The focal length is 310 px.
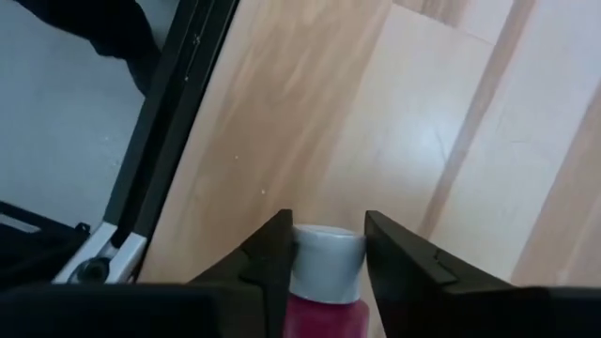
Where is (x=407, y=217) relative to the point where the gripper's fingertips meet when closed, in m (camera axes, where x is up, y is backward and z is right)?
(0.000, -0.010, 0.031)

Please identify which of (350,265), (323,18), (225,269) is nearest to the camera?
(225,269)

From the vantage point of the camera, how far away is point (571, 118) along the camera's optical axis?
0.117 meters

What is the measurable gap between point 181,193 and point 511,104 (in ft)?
0.432

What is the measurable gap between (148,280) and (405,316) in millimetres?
98

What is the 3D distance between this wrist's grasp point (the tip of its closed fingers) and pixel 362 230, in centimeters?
1.8

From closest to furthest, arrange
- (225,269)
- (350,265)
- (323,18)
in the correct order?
(225,269) → (350,265) → (323,18)

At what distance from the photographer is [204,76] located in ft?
0.374

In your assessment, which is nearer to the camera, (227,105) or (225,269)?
(225,269)

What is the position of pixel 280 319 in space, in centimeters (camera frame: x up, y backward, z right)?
(-3.9, -7.9, -0.5)

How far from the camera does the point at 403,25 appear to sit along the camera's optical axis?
0.114 meters

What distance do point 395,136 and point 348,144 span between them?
0.018 meters

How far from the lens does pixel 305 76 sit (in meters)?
0.115

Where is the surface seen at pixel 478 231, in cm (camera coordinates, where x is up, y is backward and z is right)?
(-2.4, -12.0, 7.0)

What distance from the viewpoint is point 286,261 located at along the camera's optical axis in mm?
85

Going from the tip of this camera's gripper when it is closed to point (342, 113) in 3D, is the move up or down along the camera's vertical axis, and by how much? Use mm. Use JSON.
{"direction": "up", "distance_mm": 40}

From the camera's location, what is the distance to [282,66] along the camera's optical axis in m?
0.114

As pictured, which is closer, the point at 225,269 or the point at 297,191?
the point at 225,269

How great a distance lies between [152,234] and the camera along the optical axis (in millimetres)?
119

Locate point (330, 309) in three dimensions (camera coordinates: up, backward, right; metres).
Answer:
(-0.042, -0.091, 0.009)

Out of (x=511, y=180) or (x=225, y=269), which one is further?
(x=511, y=180)

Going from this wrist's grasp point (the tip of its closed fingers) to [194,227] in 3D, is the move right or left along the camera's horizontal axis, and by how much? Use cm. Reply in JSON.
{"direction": "left", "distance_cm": 5.2}

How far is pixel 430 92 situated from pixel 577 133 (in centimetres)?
6.0

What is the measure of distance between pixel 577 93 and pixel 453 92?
0.158ft

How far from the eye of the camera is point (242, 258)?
0.225ft

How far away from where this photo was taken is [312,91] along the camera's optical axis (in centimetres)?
11.5
